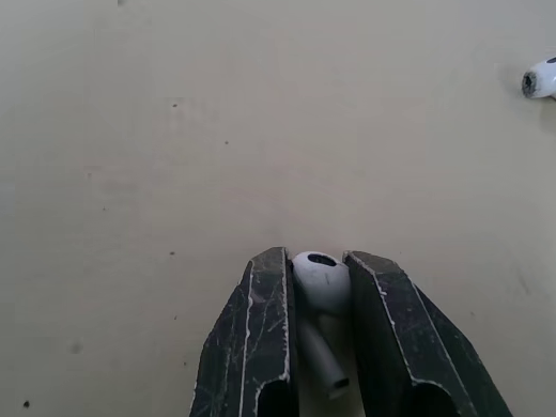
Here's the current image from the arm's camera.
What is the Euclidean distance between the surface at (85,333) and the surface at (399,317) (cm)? 7.2 cm
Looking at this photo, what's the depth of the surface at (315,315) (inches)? 3.6 in
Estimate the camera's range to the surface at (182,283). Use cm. 10.4 cm
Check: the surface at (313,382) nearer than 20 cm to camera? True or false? true
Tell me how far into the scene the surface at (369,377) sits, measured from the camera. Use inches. 2.9 in
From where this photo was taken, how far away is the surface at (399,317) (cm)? 6.8 cm
